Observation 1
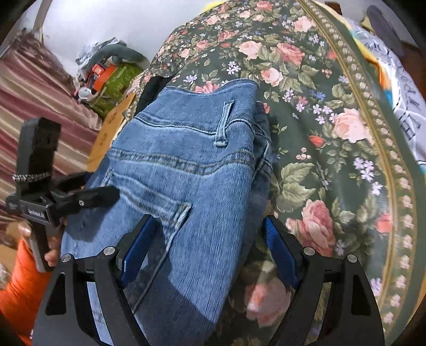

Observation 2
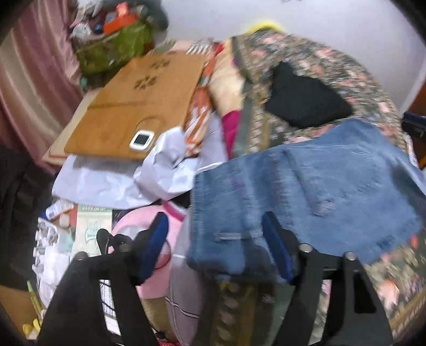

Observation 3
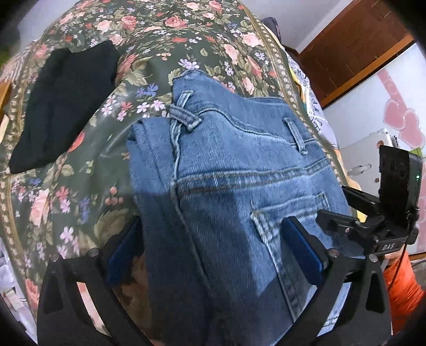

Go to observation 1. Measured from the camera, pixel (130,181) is 0.13 meters away.
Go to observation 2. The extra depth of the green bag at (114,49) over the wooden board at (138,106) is 0.43 meters.
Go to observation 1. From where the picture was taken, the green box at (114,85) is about 1.16 meters away.
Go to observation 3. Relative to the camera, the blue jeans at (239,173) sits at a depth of 0.11 meters.
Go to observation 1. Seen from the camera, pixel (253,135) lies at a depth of 0.12 meters.
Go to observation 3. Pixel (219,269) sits 0.08 meters from the camera.
